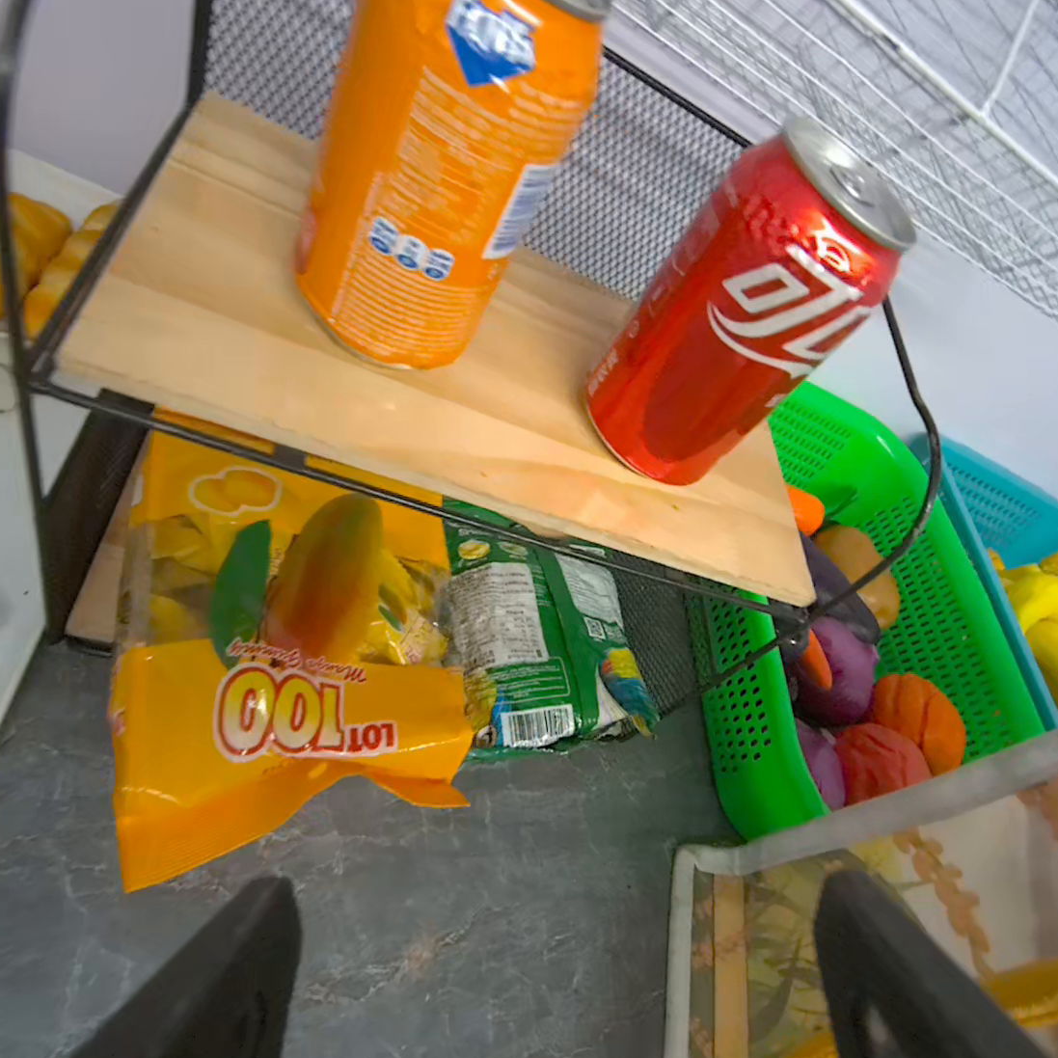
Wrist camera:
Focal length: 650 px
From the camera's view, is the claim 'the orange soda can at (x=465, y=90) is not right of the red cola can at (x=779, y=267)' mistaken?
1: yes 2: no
2
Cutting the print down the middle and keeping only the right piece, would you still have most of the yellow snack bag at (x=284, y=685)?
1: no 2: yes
1
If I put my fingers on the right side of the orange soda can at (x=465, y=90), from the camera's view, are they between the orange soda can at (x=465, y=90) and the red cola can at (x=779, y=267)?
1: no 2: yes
2
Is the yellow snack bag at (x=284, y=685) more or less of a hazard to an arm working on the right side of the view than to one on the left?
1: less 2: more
1
